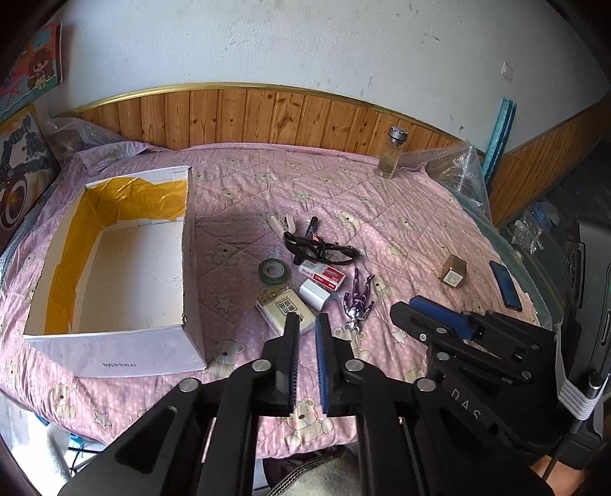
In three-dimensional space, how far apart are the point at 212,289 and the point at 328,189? 407 mm
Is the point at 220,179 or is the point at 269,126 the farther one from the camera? The point at 269,126
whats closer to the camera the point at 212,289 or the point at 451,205 The point at 212,289
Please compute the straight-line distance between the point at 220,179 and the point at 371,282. 439 mm
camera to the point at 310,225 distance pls 466 mm
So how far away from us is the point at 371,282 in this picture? 404 mm
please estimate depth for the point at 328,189 604 mm
